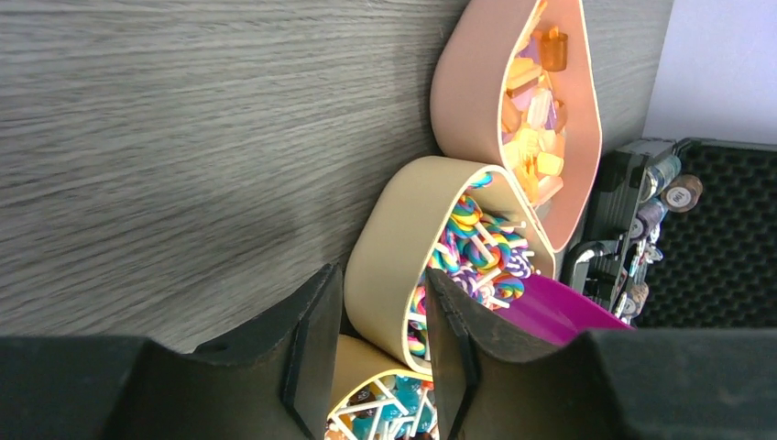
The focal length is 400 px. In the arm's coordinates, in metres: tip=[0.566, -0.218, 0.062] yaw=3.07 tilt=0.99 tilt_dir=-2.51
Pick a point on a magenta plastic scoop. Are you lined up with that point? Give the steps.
Magenta plastic scoop: at (554, 313)
Where the gripper would land, going straight down: (322, 248)
Error right in the picture ≈ 0.148 m
Error up in the picture ≈ -0.076 m
Picture right, in the arm's axes = (cos(yaw), sin(yaw)) = (cos(3.07), sin(3.07)) = (-0.997, 0.072)
Picture up, in the arm's axes = (-sin(yaw), cos(yaw)) = (-0.072, -0.997)
Move = error right * picture right + error up * picture up = 0.148 * (-0.997, 0.072) + (-0.076) * (-0.072, -0.997) = (-0.142, 0.086) m
New position = tip + move = (0.566, -0.218) + (-0.142, 0.086) = (0.424, -0.132) m
Length of the move = sqrt((-0.142)^2 + 0.086^2) = 0.166 m
Lined up (within 0.02 m)? 0.166 >= 0.02, so no
